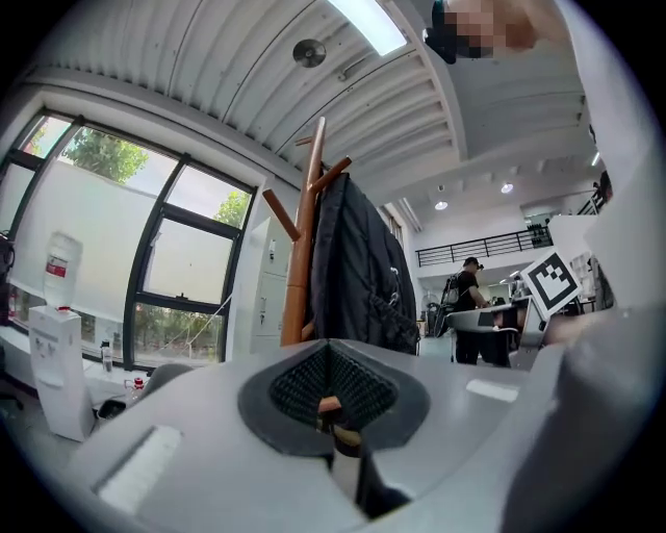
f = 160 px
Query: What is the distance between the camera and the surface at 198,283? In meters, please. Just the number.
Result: 1.27
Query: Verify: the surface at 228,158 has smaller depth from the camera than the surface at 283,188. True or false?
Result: true
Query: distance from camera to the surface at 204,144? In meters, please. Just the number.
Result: 1.10
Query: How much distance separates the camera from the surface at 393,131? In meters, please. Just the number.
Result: 1.35
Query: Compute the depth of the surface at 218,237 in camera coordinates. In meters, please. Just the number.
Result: 1.46
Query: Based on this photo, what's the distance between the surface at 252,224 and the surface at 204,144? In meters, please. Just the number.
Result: 1.03
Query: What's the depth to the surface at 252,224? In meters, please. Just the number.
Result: 1.55
